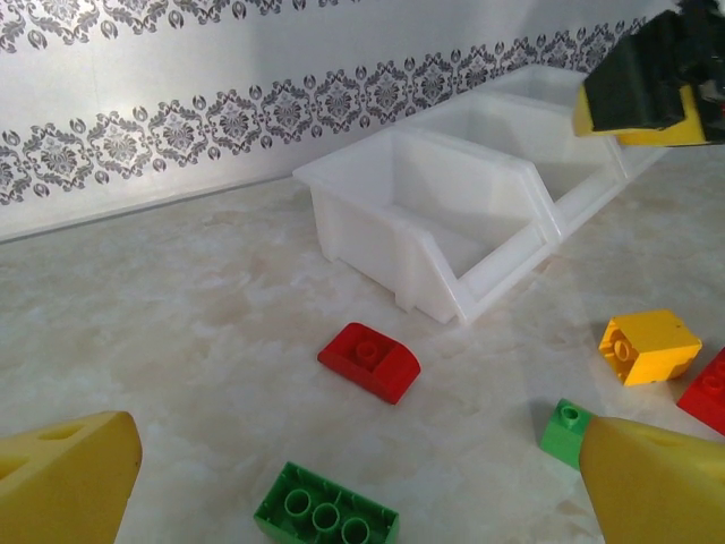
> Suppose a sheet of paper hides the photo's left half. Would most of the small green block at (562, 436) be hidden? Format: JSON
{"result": "no"}
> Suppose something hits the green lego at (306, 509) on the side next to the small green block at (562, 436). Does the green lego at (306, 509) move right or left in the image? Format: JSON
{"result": "left"}
